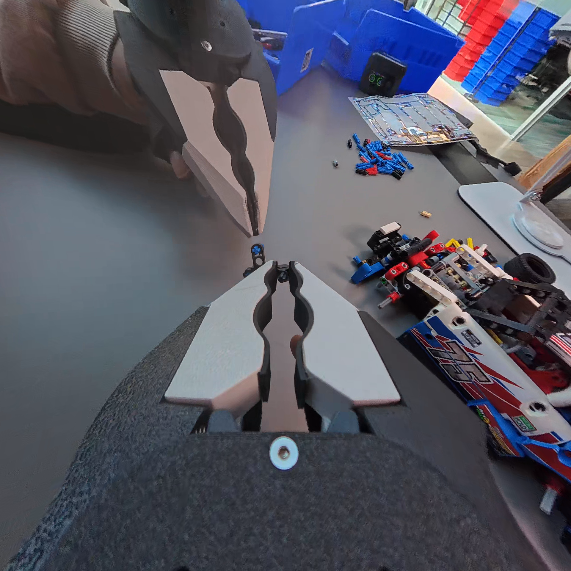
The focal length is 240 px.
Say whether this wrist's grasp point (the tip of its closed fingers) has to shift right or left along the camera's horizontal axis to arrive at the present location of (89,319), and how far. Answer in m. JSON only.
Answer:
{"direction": "left", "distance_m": 0.123}

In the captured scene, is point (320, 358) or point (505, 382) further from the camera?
point (505, 382)

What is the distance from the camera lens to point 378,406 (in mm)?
62

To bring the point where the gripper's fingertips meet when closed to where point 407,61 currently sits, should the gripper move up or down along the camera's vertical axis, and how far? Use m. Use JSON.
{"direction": "up", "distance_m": 0.466}

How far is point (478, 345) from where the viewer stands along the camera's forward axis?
6.41 inches

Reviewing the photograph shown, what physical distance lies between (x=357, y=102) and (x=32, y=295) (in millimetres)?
548

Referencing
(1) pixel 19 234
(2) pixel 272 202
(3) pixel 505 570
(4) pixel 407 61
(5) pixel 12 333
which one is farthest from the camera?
(4) pixel 407 61

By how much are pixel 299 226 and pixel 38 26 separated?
9.73 inches

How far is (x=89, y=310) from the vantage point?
15.3 cm

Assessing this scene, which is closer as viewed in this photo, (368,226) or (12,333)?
(12,333)

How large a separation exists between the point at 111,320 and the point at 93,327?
0.40 inches

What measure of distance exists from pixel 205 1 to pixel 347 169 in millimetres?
221

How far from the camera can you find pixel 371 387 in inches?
2.61

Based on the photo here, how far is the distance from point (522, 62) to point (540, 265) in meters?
5.106

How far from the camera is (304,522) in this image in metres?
0.041

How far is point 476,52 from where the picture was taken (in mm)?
3635

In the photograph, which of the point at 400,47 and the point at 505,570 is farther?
the point at 400,47

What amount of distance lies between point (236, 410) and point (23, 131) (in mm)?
306

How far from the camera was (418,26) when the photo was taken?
458 mm

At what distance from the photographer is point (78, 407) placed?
0.419 feet

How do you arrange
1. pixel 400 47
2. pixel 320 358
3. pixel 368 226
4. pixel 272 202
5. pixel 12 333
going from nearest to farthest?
pixel 320 358
pixel 12 333
pixel 272 202
pixel 368 226
pixel 400 47

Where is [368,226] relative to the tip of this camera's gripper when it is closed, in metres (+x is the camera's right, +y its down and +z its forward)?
(0.094, -0.053, 0.119)

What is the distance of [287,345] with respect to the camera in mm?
175

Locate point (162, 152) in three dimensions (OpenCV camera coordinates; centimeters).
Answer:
(-8.9, -9.7, 17.4)

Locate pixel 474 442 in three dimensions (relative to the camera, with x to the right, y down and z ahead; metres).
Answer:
(0.043, 0.036, 0.055)

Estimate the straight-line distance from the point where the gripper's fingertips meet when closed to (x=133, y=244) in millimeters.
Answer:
123

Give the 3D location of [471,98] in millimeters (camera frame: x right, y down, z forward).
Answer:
(2793, -2802, 3598)
